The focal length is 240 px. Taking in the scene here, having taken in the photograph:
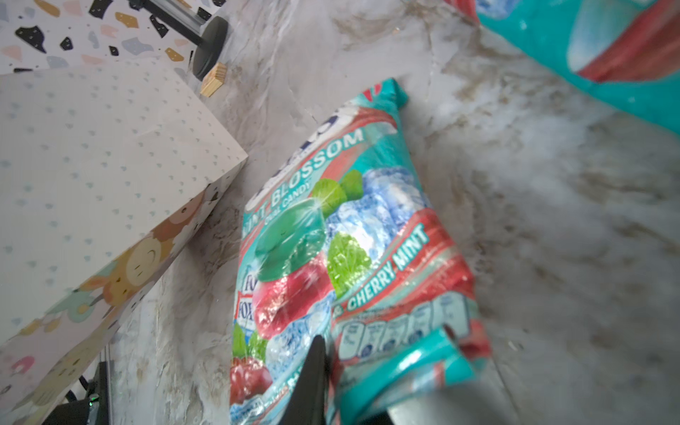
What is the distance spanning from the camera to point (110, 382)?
16.34 inches

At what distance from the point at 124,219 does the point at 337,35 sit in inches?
8.04

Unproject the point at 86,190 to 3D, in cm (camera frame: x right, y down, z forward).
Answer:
(-15.8, -1.3, 15.1)

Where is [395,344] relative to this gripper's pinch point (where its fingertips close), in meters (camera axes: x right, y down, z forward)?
(0.019, -0.013, -0.023)

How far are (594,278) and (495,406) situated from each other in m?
0.050

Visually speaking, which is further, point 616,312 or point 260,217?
point 260,217

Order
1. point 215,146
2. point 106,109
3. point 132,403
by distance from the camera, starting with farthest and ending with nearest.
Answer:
point 132,403 → point 215,146 → point 106,109

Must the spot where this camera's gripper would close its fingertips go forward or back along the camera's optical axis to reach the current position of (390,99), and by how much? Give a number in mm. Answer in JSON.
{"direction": "forward", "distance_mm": 33}

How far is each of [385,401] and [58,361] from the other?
0.705ft

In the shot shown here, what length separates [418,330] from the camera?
7.1 centimetres

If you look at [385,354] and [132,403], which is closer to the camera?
[385,354]

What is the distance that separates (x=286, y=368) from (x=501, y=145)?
122 millimetres

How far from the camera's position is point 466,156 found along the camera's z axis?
0.105m

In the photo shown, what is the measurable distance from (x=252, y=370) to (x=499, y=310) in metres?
0.104

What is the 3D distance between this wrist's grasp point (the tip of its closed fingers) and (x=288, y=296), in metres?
0.028

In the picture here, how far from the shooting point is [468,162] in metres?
0.104

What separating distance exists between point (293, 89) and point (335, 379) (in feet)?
0.723

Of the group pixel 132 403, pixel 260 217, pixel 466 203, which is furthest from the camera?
pixel 132 403

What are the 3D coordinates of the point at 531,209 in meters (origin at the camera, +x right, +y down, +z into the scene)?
(0.071, -0.001, 0.086)

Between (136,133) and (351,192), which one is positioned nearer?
(351,192)

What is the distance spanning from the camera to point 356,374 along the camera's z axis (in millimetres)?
71

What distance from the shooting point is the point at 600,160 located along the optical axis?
0.078 metres

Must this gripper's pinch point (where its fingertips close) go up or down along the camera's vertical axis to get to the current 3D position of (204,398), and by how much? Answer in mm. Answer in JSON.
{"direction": "down", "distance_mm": 99}

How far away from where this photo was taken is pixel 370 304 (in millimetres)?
83

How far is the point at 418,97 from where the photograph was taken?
13.0 centimetres

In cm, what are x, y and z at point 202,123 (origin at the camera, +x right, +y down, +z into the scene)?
(-12.6, -7.8, 22.6)

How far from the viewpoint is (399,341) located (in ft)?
0.235
